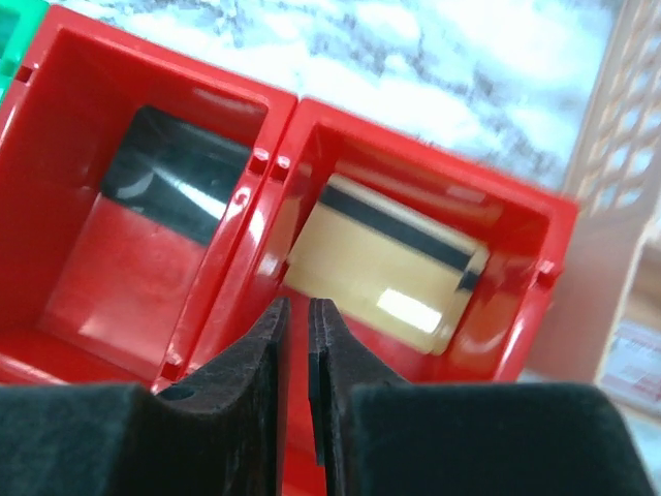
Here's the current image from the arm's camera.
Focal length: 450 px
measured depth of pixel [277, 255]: 0.201 metres.
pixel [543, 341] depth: 0.207 metres.
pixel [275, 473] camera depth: 0.091 metres.
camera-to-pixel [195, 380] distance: 0.079 metres.
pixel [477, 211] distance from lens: 0.207 metres.
